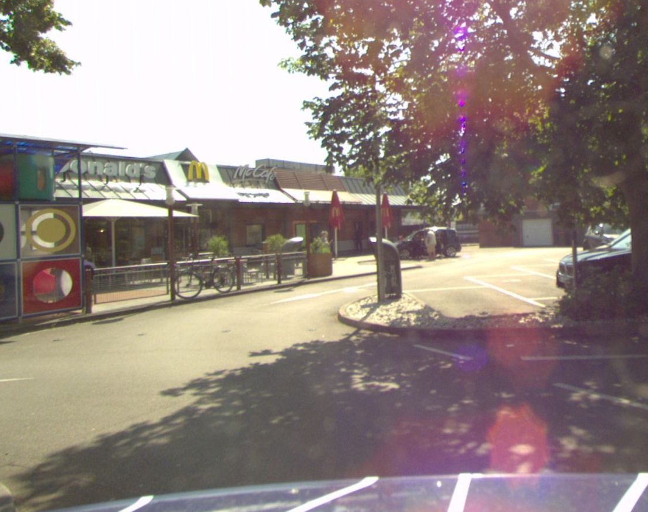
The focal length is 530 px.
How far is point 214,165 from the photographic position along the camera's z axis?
29248 millimetres

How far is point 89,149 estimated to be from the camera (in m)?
14.1

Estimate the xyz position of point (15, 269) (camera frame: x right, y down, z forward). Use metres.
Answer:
(-6.04, 0.19, 13.21)

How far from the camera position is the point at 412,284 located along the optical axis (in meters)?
17.1

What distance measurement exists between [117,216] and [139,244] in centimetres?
644

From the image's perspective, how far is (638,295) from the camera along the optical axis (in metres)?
8.02

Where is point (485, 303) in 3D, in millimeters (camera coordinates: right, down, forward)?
(3928, 1177, 12383)

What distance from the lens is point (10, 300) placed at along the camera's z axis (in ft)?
43.3

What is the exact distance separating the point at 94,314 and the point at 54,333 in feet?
5.33

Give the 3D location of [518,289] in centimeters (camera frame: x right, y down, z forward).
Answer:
(558, 100, 1441)

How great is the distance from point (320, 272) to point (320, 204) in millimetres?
13011

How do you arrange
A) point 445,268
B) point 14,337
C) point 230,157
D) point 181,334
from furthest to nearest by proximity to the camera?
point 230,157 → point 445,268 → point 14,337 → point 181,334

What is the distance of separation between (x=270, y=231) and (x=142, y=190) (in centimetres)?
795

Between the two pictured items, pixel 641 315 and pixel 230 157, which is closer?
pixel 641 315

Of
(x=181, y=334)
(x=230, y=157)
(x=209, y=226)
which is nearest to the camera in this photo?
(x=181, y=334)

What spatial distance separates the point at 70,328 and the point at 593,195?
1128cm

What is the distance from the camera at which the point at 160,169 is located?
2724 cm

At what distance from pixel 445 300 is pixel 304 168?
2520cm

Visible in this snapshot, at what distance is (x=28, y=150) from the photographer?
15025 millimetres

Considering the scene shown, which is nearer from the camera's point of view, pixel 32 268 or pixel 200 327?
pixel 200 327

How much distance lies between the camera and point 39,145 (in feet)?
43.6

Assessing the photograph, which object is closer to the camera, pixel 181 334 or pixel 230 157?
pixel 181 334

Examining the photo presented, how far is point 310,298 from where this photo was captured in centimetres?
1541
